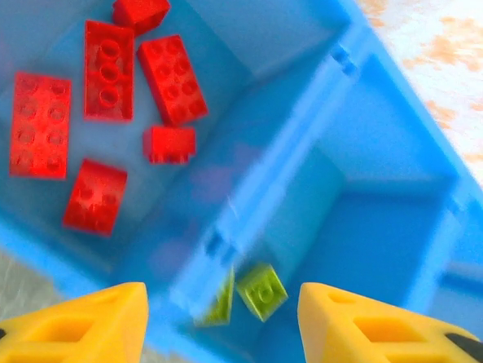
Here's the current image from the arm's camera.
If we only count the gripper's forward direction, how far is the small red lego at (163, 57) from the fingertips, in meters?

0.181 m

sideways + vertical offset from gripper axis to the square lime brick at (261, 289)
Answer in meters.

right by 0.033 m / down by 0.129 m

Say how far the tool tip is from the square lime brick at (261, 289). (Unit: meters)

0.188 m

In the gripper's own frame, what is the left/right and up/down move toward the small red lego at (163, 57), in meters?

left by 0.045 m / up by 0.050 m

